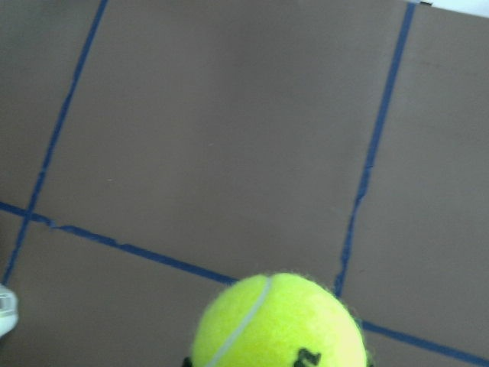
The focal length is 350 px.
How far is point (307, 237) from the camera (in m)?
0.413
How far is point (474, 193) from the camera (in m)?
0.401
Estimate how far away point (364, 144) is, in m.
0.423
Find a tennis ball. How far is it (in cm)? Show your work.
Pixel: (279, 320)
Edge pixels: (201, 319), (353, 319)
Size in pixels = 353 − 201 = 152 px
Physical size ≈ 5.8 cm
Depth = focal length × physical size / size in pixels = 350 × 5.8 / 152 = 13.4 cm
